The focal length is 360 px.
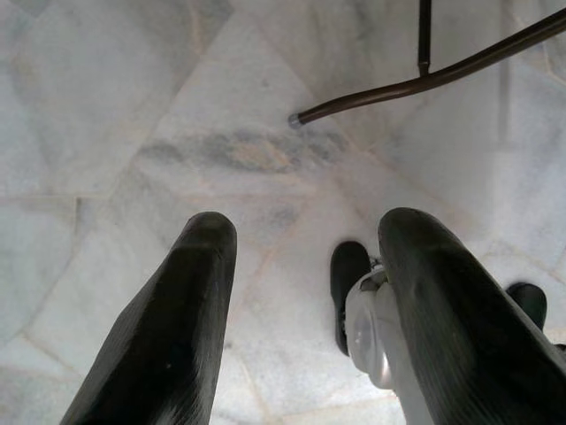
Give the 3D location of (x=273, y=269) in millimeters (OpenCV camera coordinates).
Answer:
(-21, 104, 646)

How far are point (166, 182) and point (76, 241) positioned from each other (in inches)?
7.99

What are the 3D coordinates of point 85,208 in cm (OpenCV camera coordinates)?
(-37.3, -0.6, 67.1)

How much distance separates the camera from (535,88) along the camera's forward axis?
63.5cm

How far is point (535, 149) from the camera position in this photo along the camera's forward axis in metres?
0.635

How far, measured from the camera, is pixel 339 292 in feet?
2.000

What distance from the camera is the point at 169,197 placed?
662mm

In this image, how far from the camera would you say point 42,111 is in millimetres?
688

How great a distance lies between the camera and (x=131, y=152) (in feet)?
2.210

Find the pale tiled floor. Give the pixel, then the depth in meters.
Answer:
(133, 105), 0.678 meters

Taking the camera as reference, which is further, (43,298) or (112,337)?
(43,298)

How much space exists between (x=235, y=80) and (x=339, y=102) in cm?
21.0

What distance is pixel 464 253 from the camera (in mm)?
75

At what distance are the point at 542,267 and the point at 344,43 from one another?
20.95 inches

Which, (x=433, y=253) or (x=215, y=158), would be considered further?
(x=215, y=158)

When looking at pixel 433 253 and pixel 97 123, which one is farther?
pixel 97 123

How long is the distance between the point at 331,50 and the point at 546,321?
61.7 cm

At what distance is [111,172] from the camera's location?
67.3 cm
